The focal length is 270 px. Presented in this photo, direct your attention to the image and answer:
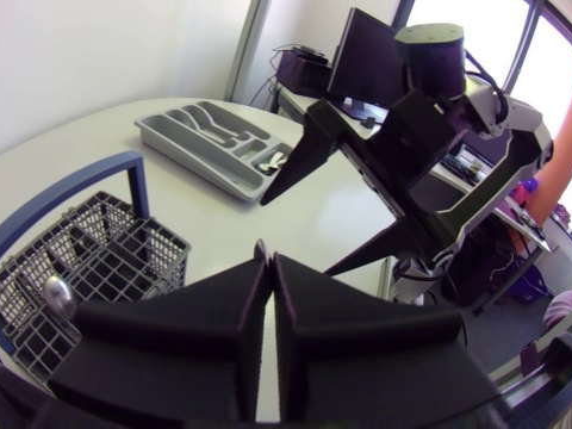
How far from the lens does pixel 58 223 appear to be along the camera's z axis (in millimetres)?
224

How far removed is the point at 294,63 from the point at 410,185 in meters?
1.303

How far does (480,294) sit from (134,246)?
202.1 centimetres

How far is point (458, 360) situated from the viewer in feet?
0.124

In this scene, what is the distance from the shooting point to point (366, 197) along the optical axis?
2.400ft

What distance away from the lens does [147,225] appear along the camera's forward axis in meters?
0.278

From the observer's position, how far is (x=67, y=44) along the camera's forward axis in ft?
1.360

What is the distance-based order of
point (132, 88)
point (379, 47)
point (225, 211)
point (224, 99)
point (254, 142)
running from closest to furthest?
point (225, 211), point (254, 142), point (132, 88), point (224, 99), point (379, 47)

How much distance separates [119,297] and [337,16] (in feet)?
7.491

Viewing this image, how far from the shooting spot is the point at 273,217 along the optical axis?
544 mm

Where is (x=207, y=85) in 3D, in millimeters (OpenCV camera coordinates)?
(-365, -607, 1131)

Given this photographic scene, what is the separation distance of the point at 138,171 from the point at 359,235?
0.480m

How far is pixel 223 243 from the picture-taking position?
1.477 feet

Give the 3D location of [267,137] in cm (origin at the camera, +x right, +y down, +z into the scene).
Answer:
(-5.1, -21.5, 73.3)

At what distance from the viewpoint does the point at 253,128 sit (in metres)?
0.738

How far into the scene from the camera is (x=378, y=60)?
115.3 cm

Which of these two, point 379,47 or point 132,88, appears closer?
point 132,88

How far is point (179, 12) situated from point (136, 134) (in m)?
0.515

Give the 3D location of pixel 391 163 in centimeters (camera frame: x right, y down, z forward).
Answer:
(8.1, -3.8, 19.4)

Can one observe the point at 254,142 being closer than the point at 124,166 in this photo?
No

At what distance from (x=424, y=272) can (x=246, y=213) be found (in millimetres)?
349

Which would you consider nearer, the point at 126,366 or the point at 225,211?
the point at 126,366

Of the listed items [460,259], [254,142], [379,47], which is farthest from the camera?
[460,259]
